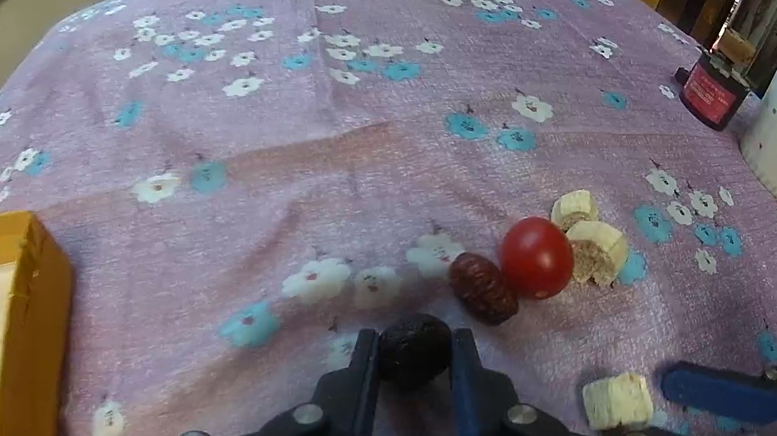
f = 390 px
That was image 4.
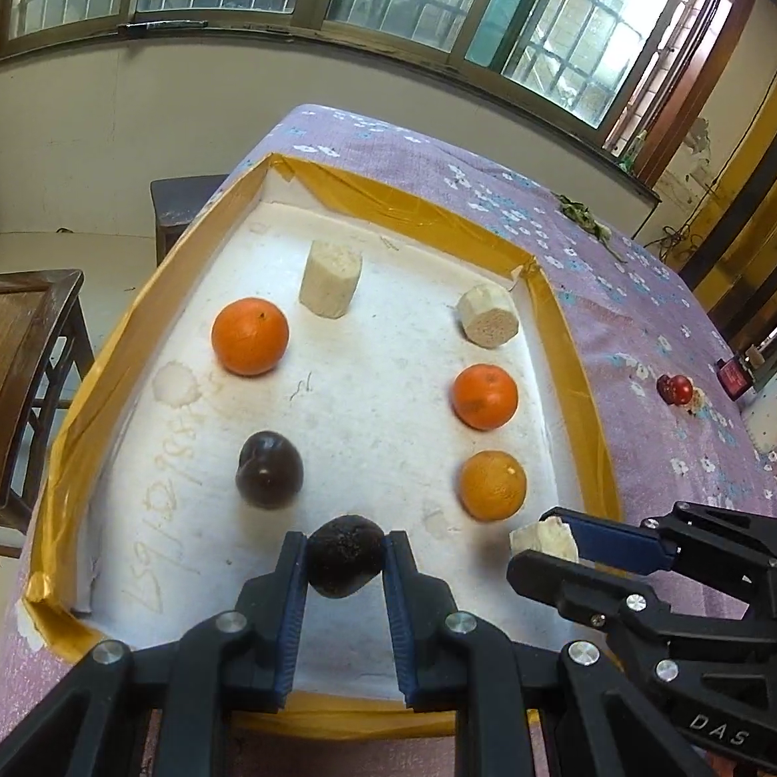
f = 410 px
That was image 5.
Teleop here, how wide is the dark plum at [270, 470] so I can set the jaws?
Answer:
Measured across, the dark plum at [270, 470] comes to 2.5 centimeters.
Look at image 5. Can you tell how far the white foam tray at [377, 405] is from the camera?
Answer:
The white foam tray at [377, 405] has a depth from the camera of 20.0 centimeters.
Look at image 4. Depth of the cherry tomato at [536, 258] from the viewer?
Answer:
Looking through the camera, the cherry tomato at [536, 258] is about 13.4 centimeters away.
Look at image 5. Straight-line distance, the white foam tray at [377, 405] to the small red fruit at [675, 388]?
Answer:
The distance separating the white foam tray at [377, 405] and the small red fruit at [675, 388] is roughly 33.1 centimeters.
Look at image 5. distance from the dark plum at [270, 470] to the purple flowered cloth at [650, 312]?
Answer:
The straight-line distance between the dark plum at [270, 470] and the purple flowered cloth at [650, 312] is 58.0 centimeters.
